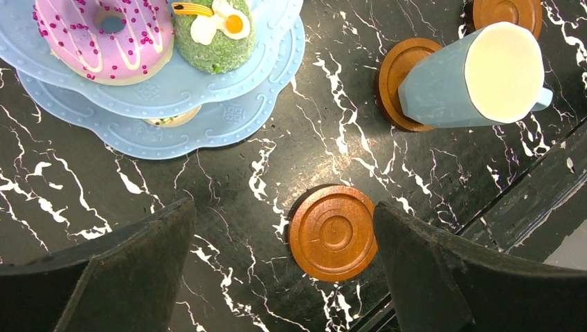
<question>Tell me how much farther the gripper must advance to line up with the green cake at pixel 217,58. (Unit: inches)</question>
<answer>3.7in along the approach axis.</answer>
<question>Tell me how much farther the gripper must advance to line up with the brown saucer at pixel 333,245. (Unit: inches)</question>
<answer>2.7in along the approach axis.</answer>
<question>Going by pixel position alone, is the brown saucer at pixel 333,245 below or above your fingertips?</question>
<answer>The brown saucer at pixel 333,245 appears below the fingertips in the image.</answer>
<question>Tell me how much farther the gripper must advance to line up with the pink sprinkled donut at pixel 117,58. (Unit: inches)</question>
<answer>2.7in along the approach axis.</answer>
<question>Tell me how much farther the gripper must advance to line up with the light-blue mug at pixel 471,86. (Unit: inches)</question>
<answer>4.8in along the approach axis.</answer>
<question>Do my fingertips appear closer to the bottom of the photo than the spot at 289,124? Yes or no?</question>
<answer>Yes.</answer>
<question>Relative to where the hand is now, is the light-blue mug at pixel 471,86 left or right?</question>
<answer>Right, that's it.</answer>
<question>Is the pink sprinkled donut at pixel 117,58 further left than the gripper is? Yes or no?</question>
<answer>Yes.</answer>
